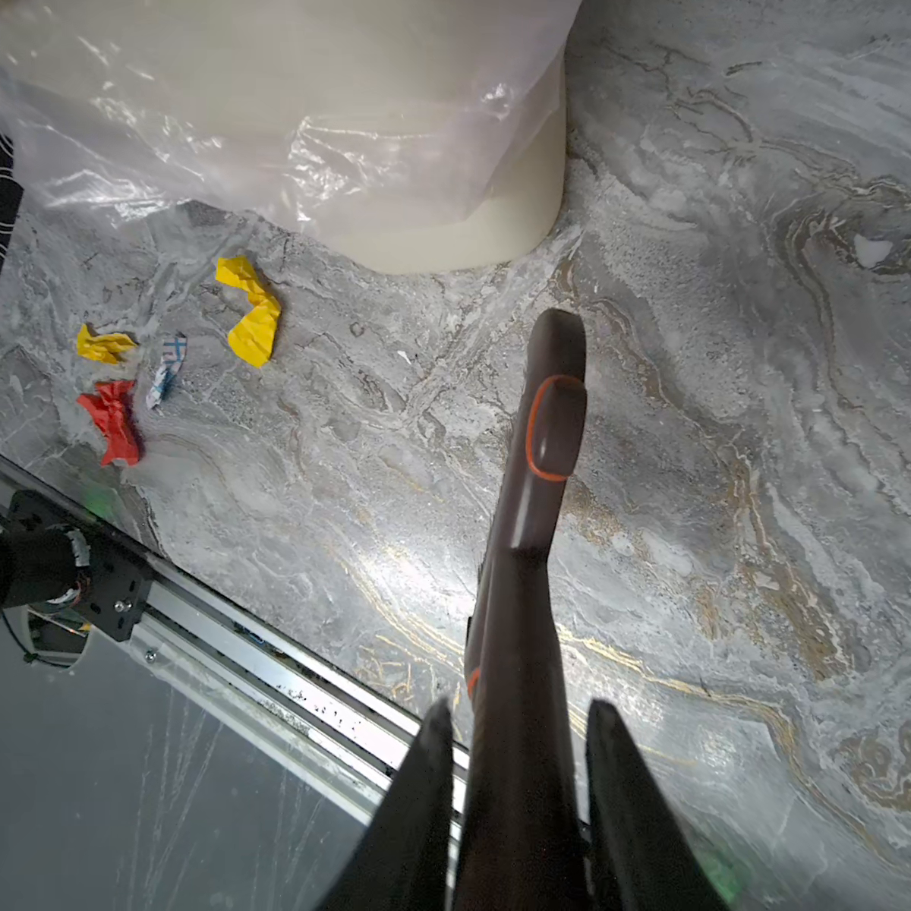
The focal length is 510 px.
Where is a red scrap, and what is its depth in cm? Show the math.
Location: (109, 409)
Opposite edges: (105, 383), (112, 461)
Span in pixels = sqrt((112 - 105)^2 + (461 - 383)^2) = 78 px
Physical span ≈ 7.6 cm
Distance = focal length * physical span / span in pixels = 510 * 7.6 / 78 = 49.7 cm
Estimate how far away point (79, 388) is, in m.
0.52
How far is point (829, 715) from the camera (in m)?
0.31
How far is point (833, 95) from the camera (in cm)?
32.9
